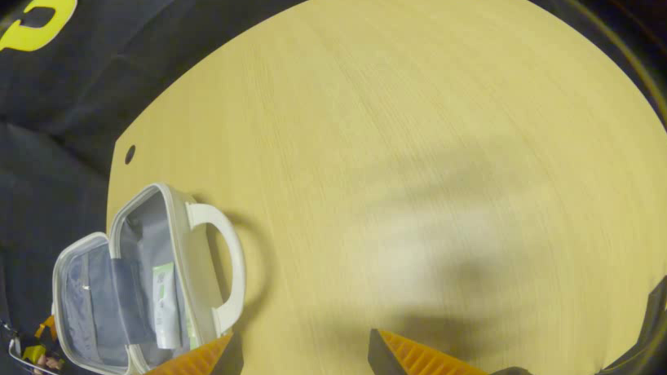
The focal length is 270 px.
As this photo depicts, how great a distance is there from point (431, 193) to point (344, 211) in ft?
0.271

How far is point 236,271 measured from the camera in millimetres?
227

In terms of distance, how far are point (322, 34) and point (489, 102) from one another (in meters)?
0.271

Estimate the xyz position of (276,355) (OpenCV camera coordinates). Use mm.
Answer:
(-57, 201, 219)

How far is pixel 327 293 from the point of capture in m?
0.224

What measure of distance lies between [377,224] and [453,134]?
12.1 cm

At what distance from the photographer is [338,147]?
0.882 ft

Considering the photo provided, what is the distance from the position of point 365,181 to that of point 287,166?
9.3cm

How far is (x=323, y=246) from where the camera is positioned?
0.241 metres

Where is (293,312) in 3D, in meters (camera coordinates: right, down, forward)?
(-0.037, 0.140, 0.229)

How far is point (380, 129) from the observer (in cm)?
25.7

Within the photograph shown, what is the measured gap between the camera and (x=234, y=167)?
0.325 meters

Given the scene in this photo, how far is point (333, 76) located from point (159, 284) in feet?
1.372

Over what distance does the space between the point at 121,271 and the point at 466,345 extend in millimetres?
488

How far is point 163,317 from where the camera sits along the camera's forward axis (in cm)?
27.4

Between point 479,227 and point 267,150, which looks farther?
point 267,150

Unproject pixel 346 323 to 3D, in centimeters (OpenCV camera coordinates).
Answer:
(1.6, 13.7, 20.7)

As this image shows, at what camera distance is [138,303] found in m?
0.293

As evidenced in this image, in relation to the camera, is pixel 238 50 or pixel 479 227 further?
pixel 238 50

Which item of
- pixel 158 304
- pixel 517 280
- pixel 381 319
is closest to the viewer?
pixel 517 280

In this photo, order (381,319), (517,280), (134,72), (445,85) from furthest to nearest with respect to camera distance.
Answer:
(134,72) > (445,85) > (381,319) > (517,280)

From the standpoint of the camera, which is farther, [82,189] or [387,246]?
[82,189]

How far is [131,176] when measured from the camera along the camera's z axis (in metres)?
0.477
